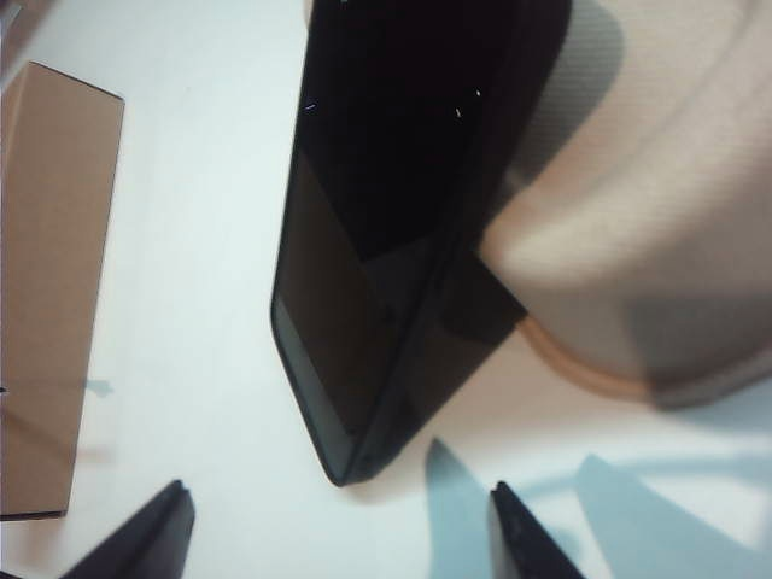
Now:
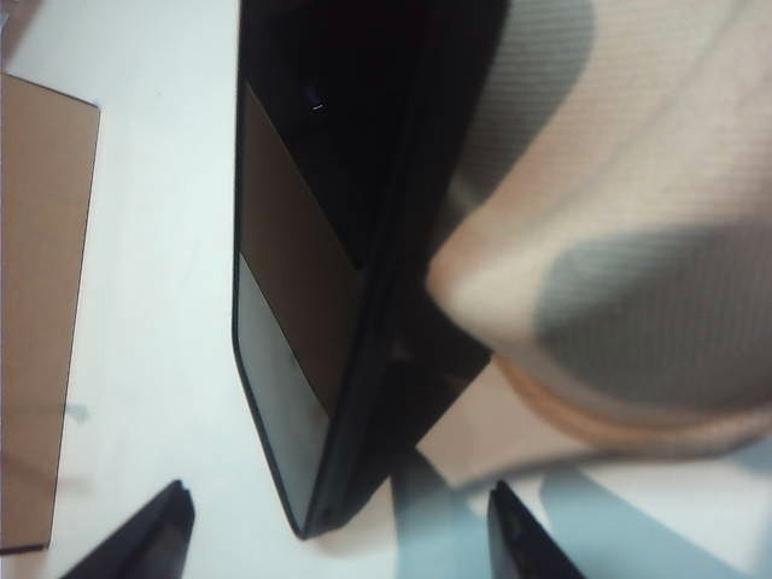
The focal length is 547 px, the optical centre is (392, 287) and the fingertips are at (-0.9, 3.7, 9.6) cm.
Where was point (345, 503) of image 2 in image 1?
[382, 450]
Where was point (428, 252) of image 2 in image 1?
[483, 222]
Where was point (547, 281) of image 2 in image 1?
[586, 242]
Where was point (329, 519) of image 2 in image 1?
[368, 463]
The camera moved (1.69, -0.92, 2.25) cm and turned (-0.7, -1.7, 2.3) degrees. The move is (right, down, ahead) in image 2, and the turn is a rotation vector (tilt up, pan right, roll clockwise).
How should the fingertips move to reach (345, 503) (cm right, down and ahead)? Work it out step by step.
Match in image 1: (382, 450)
Lens distortion: small
Without the rotation = (382, 450) rotated by (0.7, 1.7, -2.3) degrees = (405, 443)
Disparity in x = 405 - 345 = 60 px
Pixels from centre = 405 - 392 = 13 px
Depth = (focal length · move right - pixels from centre · move ahead) / disparity = (547 · 1.69 - 13 · 2.25) / 60 = (924.43 - 29.25) / 60 = 895.18 / 60 = 14.9 cm
Right of the camera = (x - centre x) · depth / focal length = (345 - 392) · 14.9 / 547 = -1.3 cm
Down from the camera = (y - centre y) · depth / focal length = (503 - 287) · 14.9 / 547 = 5.9 cm
From the fingertips = (right, down, depth) - fingertips = (-1.3, 5.9, 14.9) - (-0.9, 3.7, 9.6) = (-0.4, 2.2, 5.3) cm
Between the fingers? no
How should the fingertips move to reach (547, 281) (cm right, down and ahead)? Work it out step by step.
Match in image 1: (586, 242)
Lens distortion: small
Without the rotation = (586, 242) rotated by (0.7, 1.7, -2.3) degrees = (603, 227)
Disparity in x = 603 - 547 = 56 px
Pixels from centre = 603 - 392 = 211 px
Depth = (focal length · move right - pixels from centre · move ahead) / disparity = (547 · 1.69 - 211 · 2.25) / 56 = (924.43 - 474.75) / 56 = 449.68 / 56 = 8.0 cm
Right of the camera = (x - centre x) · depth / focal length = (547 - 392) · 8.0 / 547 = 2.3 cm
Down from the camera = (y - centre y) · depth / focal length = (281 - 287) · 8.0 / 547 = -0.1 cm
From the fingertips = (right, down, depth) - fingertips = (2.3, -0.1, 8.0) - (-0.9, 3.7, 9.6) = (3.2, -3.8, -1.6) cm
Between the fingers? no
